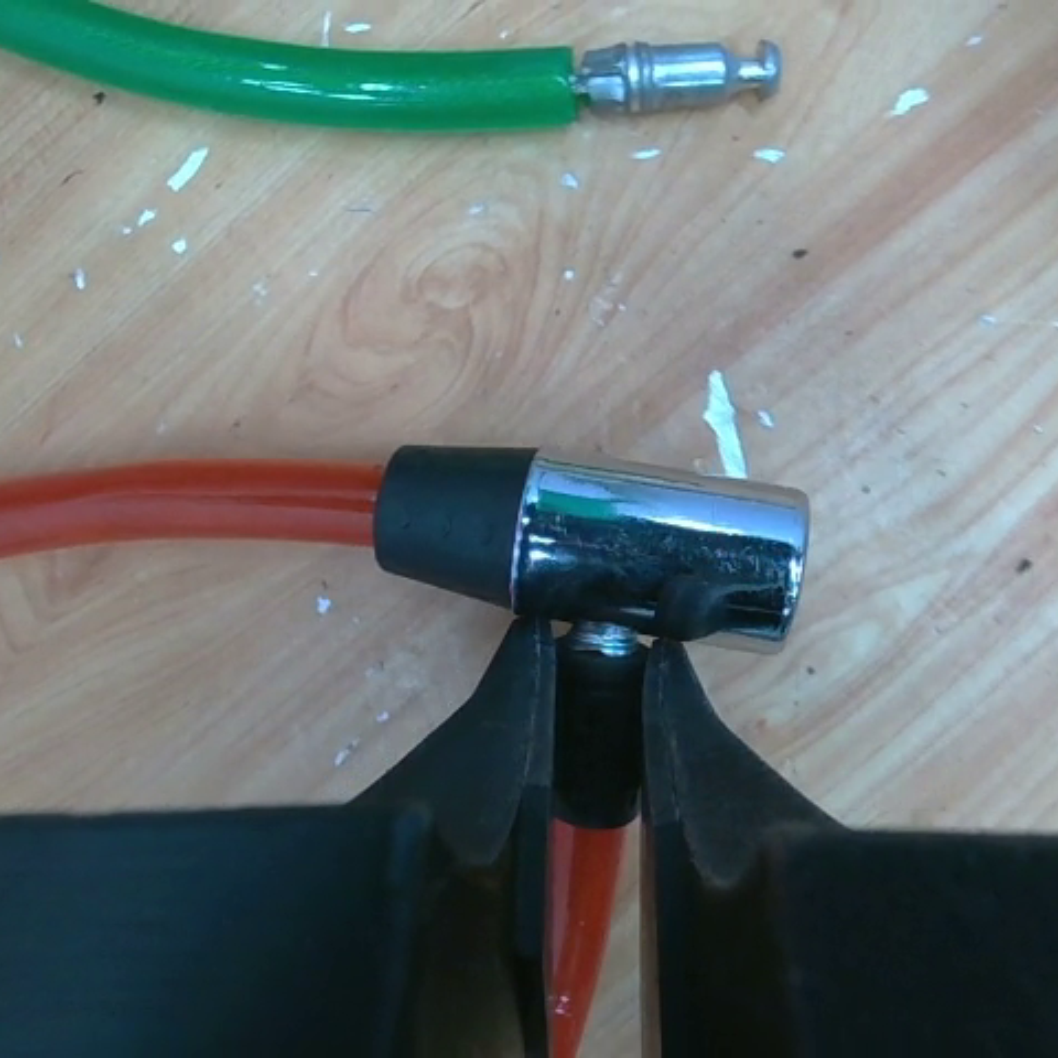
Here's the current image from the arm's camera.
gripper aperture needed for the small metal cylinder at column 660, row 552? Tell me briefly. About 2.3 cm across.
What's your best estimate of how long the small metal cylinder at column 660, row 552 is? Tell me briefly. Estimated 3.8 cm.
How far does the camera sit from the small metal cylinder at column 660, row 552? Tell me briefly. It's about 12.7 cm away.
